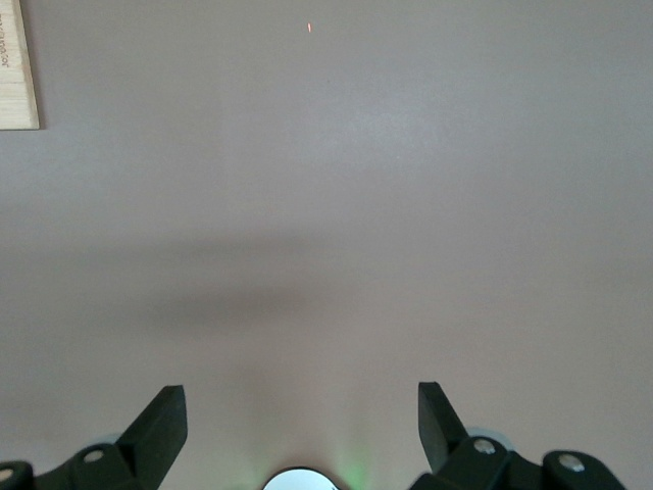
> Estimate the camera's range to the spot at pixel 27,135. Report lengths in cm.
About 60.4 cm from the camera.
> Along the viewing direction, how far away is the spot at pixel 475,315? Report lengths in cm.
Depth: 65.8 cm.
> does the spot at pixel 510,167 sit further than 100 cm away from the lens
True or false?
False
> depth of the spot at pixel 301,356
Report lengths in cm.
The depth is 66.9 cm.
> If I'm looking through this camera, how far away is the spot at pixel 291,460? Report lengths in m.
Around 0.703 m.
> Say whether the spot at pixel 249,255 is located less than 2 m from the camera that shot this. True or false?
True
